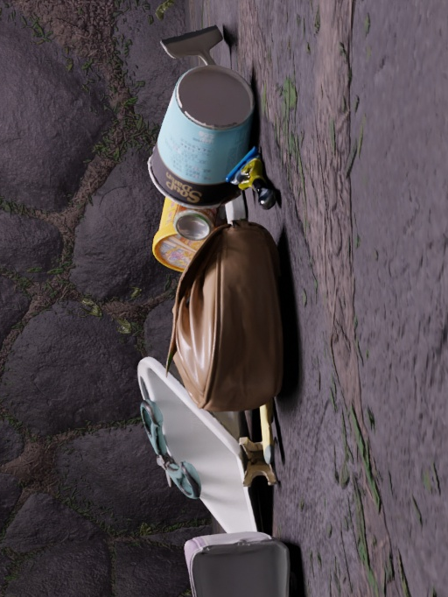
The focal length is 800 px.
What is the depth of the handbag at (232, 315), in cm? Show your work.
Edge pixels: (226, 224), (226, 412)
Physical size across the view ≈ 16.4 cm
Size in the image = 412 − 224 = 188 px
Depth = focal length × physical size ÷ size in the image = 800 × 16.4 ÷ 188 = 69.8 cm
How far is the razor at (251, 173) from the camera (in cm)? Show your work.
Edge pixels: (235, 164), (277, 202)
Physical size across the view ≈ 4.9 cm
Size in the image = √((277 − 235)² + (202 − 164)²) = 57 px
Depth = focal length × physical size ÷ size in the image = 800 × 4.9 ÷ 57 = 68.8 cm
